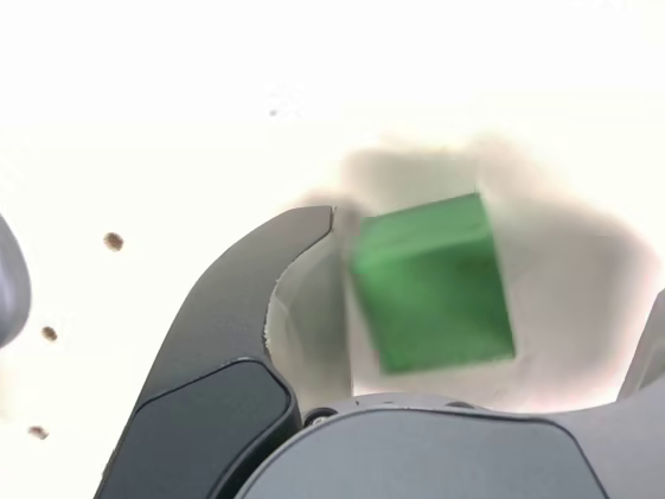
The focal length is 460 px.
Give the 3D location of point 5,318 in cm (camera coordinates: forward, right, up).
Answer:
(21.0, -14.9, -3.1)

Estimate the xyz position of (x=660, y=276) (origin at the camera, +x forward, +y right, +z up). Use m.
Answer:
(0.156, 0.113, -0.009)

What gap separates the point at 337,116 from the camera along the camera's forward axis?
15.6 centimetres

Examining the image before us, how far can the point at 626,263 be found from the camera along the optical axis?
0.514 feet

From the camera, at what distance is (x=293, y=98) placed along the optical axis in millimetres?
157

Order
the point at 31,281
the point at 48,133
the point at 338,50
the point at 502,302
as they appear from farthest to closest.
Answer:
the point at 31,281 → the point at 48,133 → the point at 338,50 → the point at 502,302

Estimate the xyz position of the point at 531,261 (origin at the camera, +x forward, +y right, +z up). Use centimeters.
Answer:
(16.3, 7.1, -0.4)

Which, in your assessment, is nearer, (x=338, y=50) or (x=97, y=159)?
(x=338, y=50)

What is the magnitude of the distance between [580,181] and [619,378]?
81 mm

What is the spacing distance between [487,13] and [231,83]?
8.4 centimetres

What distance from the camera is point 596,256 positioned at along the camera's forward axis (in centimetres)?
15.8

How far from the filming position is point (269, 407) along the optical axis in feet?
0.219

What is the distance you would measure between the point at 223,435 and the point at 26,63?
17.1 centimetres

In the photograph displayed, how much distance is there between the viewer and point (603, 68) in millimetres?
136

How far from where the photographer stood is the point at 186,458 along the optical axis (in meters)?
0.062

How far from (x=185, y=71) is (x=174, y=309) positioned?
0.098 metres

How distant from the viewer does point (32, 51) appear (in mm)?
167

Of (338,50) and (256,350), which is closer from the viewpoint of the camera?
(256,350)

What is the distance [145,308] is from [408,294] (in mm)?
128

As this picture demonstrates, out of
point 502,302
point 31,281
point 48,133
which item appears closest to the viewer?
point 502,302

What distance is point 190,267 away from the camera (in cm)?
19.1

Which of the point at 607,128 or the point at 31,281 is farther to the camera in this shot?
the point at 31,281

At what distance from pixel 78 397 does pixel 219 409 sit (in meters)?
0.207
